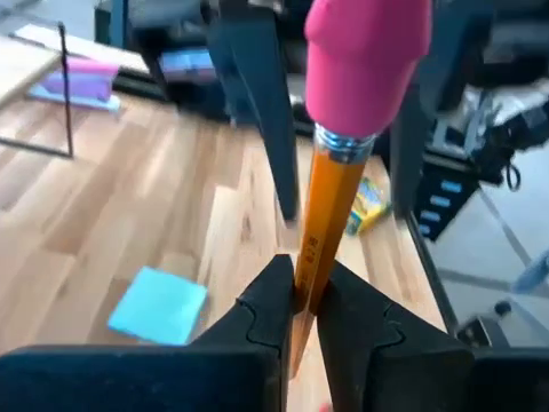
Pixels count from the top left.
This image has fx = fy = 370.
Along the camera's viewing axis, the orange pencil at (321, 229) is 0.072 metres out.
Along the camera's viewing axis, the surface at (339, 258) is 0.514 metres out.
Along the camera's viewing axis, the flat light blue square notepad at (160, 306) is 0.382 metres out.
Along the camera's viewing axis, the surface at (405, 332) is 0.063 metres out.
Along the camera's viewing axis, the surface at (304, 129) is 0.730 metres out.
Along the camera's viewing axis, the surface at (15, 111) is 0.565 metres out.
